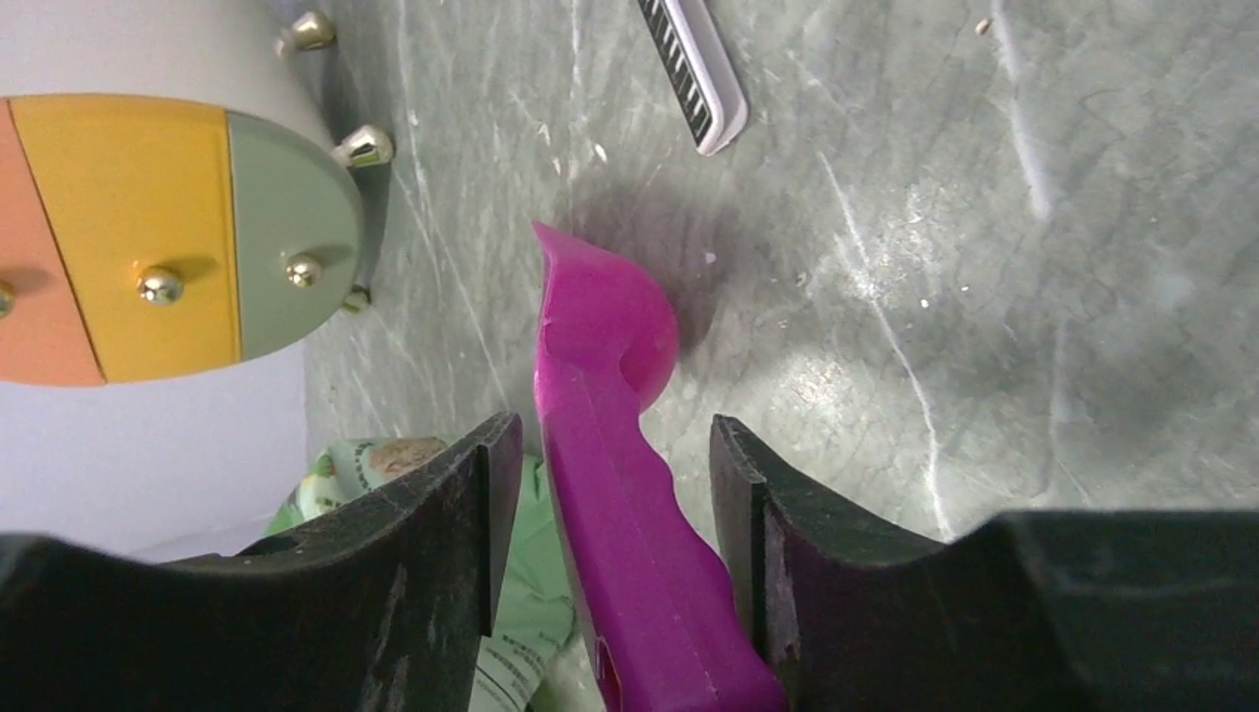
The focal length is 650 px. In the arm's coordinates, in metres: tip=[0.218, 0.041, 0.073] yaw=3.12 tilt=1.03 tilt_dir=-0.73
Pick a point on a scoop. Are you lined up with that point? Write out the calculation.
Scoop: pixel (674, 660)
Where the gripper would land if lowered straight down: (616, 433)
Gap right in the picture ≈ 0.057 m
Gap up in the picture ≈ -0.007 m
Picture right, in the arm's axes = (cos(yaw), sin(yaw)) = (cos(3.12), sin(3.12)) = (-1.000, 0.022)
Picture up, in the arm's axes = (-sin(yaw), cos(yaw)) = (-0.022, -1.000)
Move = gap right * picture right + gap up * picture up = 0.057 * (-1.000, 0.022) + (-0.007) * (-0.022, -1.000) = (-0.057, 0.008) m
Goal = tip + move = (0.218, 0.041) + (-0.057, 0.008) = (0.161, 0.049) m
Length of the move = sqrt((-0.057)^2 + 0.008^2) = 0.058 m
Lined up (within 0.02 m)? 0.058 >= 0.02, so no
